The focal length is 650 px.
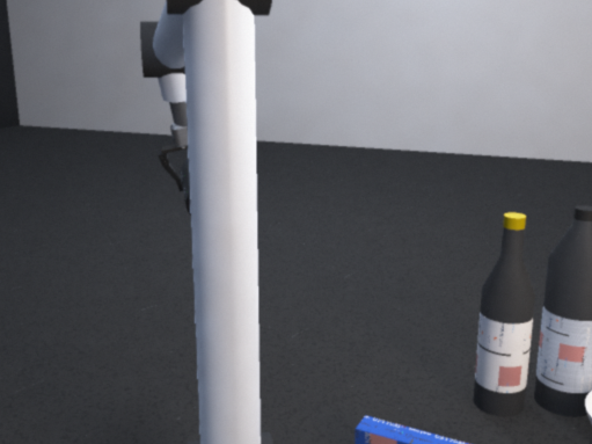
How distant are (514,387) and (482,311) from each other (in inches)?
4.81

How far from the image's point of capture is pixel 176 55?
0.835 metres

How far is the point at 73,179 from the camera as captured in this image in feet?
8.486

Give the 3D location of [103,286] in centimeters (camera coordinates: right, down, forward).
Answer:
(-43.1, 14.5, 148.3)

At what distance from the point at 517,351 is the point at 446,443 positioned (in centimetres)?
19.3

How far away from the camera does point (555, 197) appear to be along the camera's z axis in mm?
2297

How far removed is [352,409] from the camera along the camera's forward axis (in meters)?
0.995

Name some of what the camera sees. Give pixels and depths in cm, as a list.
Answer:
- bottle (574,318): 93.1 cm

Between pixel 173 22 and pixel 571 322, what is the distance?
0.681m

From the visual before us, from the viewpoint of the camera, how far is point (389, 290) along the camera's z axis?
145.8 centimetres

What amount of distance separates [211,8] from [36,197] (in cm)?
193.8

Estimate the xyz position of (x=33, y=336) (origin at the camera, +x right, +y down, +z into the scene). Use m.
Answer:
(-0.491, 0.214, 1.241)

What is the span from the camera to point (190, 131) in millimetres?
585

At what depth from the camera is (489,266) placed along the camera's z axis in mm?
1611

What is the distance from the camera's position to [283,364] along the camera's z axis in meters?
1.132
